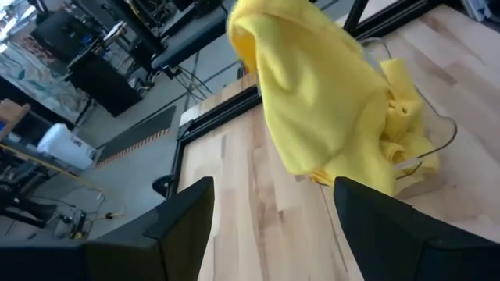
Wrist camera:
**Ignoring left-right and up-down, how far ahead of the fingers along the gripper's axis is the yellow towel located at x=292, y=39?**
16.7 centimeters

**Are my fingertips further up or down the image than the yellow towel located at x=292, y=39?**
down

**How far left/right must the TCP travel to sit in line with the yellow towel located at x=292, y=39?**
2.8 centimeters right

